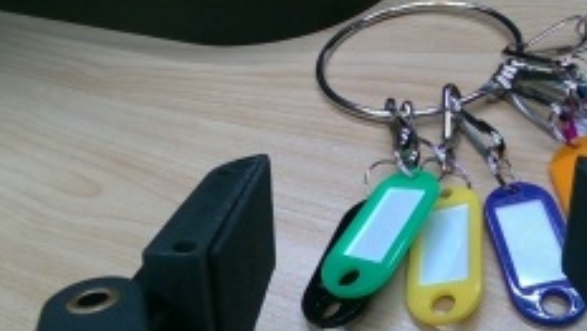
- Taking 20 inches as the threshold, is point (84, 178) beyond it from the camera? (Y/N)
= N
- At which pixel can you see the counter, and how far away, in inches? If it isn't there, say 'unknown'.
= (29, 150), 9.3 inches
